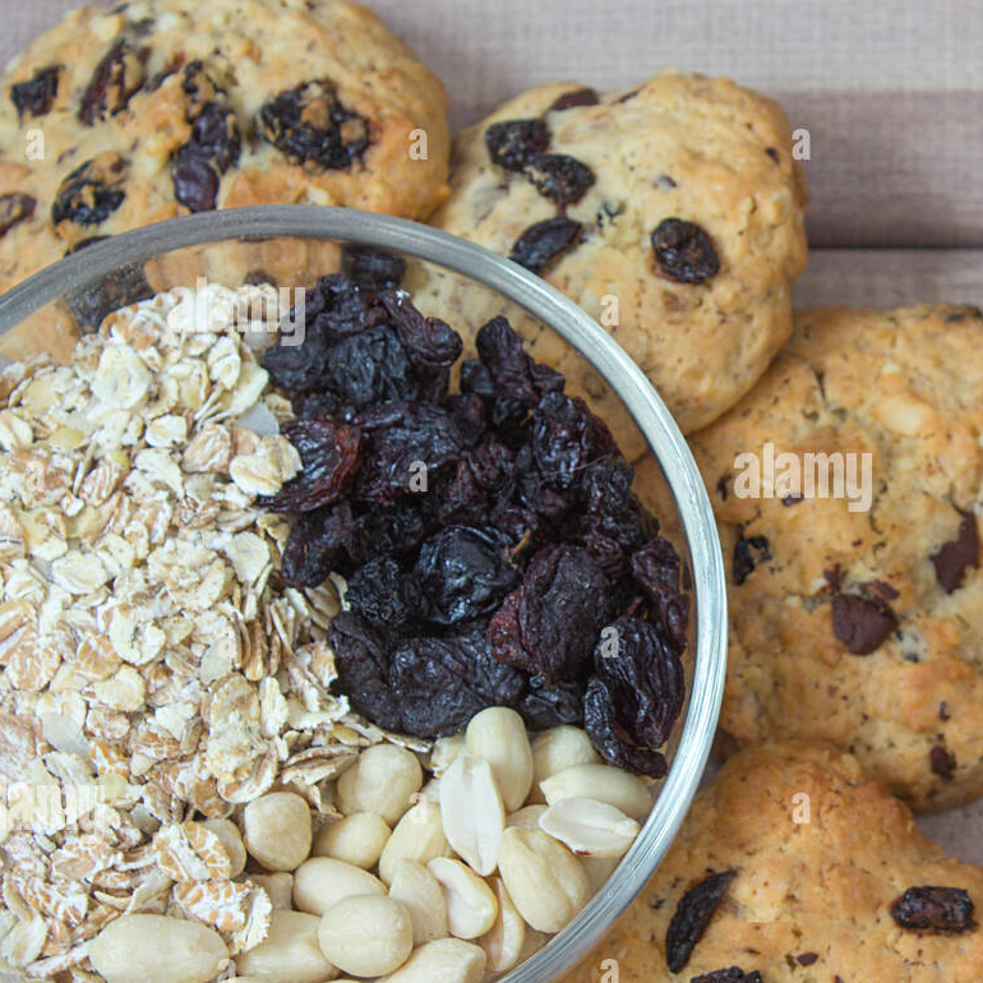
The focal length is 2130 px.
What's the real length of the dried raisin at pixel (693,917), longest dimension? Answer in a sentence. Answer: It measures roughly 1.6 cm.
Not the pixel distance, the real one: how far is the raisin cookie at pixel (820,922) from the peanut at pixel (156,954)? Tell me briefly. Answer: Just about 8.7 cm.
